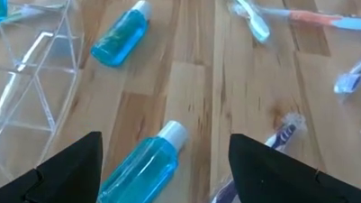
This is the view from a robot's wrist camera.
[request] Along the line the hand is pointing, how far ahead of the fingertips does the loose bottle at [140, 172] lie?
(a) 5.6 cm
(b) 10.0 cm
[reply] b
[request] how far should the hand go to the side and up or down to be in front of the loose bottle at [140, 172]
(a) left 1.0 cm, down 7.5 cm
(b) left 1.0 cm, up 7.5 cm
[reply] a
